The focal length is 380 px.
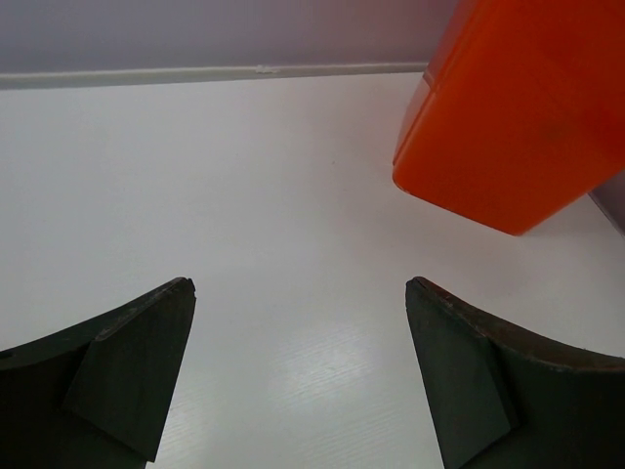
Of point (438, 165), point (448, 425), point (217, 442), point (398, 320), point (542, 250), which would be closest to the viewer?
point (448, 425)

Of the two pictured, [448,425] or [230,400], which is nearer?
[448,425]

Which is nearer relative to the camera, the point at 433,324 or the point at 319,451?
the point at 433,324

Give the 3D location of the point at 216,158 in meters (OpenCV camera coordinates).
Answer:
(-0.134, -0.110, 0.517)

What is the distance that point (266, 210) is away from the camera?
0.493 meters

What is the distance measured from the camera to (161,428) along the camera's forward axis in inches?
4.67

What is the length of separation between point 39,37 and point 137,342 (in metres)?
0.596

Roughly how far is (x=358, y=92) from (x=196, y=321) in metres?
0.474

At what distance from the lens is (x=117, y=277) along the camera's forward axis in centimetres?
40.7

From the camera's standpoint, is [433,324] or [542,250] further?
[542,250]

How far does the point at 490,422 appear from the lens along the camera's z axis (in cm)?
7.7

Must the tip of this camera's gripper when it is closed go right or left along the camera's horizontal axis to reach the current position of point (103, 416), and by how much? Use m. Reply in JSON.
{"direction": "left", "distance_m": 0.042}

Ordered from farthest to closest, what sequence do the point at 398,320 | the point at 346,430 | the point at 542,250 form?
the point at 542,250 → the point at 398,320 → the point at 346,430

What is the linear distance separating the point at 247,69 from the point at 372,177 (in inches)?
11.18

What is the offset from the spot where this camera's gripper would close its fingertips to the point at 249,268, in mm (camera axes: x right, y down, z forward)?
(-71, 17, 298)

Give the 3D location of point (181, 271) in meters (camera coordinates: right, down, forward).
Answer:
(-0.150, 0.035, 0.426)

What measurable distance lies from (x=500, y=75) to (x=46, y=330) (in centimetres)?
52.4

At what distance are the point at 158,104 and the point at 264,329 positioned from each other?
361mm

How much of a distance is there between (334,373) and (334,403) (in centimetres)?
2.9

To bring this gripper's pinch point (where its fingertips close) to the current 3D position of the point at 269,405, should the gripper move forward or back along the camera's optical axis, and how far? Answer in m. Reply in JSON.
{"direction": "forward", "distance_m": 0.230}

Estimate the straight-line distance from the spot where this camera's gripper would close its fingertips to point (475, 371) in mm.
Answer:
78

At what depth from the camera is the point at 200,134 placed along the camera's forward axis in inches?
20.99

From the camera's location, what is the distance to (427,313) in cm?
12.1

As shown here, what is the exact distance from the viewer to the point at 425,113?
482mm

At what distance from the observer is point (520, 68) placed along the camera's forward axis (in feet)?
1.258

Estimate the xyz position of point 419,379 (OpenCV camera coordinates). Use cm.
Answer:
(11.7, 15.7, 42.7)

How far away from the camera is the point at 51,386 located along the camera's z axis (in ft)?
0.228
